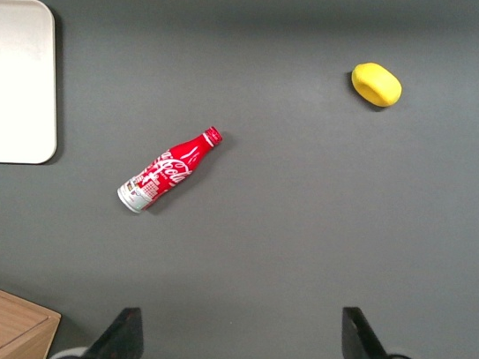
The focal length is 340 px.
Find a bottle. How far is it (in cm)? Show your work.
Position in the image: (182, 159)
Opposite edges: (125, 204), (218, 131)
Span in pixels = √((218 − 125)² + (204 − 131)²) = 118 px
True span ≈ 18.7 cm
Distance from the camera = focal length × true span ÷ span in pixels = 340 × 18.7 ÷ 118 = 53.9 cm
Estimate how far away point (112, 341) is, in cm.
11.3
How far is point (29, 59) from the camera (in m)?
0.566
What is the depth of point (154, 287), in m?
0.597
